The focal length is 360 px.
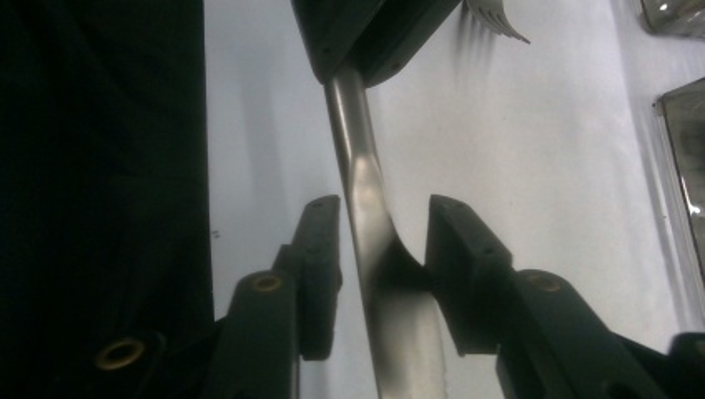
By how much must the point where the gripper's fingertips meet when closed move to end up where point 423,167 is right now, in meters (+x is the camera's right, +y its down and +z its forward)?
(0.024, -0.022, 0.055)

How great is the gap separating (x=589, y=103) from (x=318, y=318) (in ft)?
0.706

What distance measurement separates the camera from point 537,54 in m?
0.201

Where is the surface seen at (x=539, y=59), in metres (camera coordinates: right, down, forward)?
(0.105, -0.079, 0.201)

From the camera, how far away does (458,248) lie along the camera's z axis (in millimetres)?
75

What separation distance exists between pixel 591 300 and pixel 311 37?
0.188 m

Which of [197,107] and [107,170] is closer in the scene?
[197,107]

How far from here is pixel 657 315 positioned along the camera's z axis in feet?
0.645

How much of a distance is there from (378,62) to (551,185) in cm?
13.8

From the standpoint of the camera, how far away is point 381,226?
0.079 meters

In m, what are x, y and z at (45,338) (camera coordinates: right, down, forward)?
(-0.127, 0.057, 0.149)

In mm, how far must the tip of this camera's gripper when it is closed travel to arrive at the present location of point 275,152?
60

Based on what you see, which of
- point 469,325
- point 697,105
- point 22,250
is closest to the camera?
point 469,325

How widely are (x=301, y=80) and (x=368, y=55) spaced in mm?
66

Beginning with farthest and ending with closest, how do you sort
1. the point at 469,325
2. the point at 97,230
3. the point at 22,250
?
the point at 97,230 > the point at 22,250 > the point at 469,325

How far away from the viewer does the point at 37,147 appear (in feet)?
0.491

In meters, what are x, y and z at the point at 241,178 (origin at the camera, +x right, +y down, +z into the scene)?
(-0.043, -0.008, 0.142)

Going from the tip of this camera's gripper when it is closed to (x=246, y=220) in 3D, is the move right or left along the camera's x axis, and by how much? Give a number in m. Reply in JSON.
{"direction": "left", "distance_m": 0.050}

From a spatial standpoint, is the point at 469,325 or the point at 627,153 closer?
the point at 469,325

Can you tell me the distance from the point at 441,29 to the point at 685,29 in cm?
18.0

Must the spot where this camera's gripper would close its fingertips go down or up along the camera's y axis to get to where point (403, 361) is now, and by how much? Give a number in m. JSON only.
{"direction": "down", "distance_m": 0.027}

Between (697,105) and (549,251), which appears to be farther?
(697,105)

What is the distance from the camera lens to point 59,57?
0.164 m

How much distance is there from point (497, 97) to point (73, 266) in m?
0.218

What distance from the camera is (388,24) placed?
0.294ft

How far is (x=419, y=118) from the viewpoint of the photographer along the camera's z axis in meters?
0.171

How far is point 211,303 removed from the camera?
0.431ft
